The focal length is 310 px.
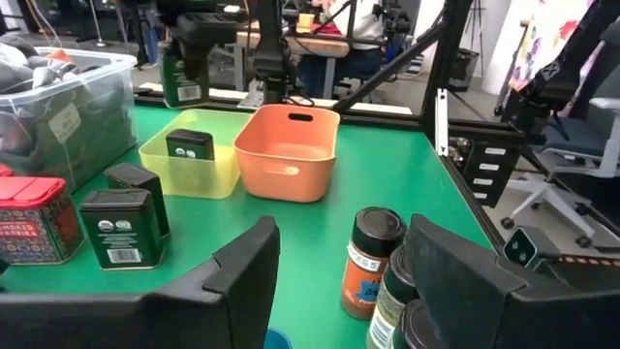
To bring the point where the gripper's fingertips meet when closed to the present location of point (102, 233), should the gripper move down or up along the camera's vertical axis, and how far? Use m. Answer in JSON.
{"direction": "down", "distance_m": 0.035}

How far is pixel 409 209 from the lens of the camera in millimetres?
481

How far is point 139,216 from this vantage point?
0.995 ft

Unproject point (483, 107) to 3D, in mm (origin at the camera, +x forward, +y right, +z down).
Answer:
(3571, 1958, -809)

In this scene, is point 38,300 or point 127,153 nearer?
point 38,300

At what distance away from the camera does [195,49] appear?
0.322m

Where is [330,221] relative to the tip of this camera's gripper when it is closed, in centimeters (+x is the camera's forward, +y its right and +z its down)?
(33.1, 1.5, 4.2)

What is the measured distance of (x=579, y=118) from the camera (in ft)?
6.287

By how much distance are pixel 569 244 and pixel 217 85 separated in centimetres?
258.0

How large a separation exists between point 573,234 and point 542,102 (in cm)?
176.2

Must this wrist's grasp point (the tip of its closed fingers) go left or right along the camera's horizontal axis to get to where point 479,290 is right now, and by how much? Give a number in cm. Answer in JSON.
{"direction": "right", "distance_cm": 2.5}

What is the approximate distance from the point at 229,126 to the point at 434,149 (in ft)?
1.427

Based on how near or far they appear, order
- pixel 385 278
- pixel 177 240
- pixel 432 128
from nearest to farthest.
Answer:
pixel 385 278 < pixel 177 240 < pixel 432 128

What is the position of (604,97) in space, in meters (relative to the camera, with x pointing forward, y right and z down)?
(1.712, 1.609, -0.442)

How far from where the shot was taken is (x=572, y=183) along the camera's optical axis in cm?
226.0

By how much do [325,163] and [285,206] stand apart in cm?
9.0

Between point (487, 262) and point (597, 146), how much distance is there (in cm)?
219.4

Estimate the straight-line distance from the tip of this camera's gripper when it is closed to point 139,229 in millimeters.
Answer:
273

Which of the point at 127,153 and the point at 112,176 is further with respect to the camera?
the point at 127,153

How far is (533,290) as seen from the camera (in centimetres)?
5.8

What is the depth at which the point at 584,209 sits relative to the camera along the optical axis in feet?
7.063

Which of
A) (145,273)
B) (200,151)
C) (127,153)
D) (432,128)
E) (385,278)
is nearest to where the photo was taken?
(385,278)

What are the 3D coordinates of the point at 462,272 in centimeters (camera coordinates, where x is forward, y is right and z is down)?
(7.1, 3.4, 2.2)

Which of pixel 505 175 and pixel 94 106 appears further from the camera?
pixel 505 175

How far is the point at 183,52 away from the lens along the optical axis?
32.0 centimetres

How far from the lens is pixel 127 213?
299 mm

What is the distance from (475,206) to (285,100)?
0.461 metres
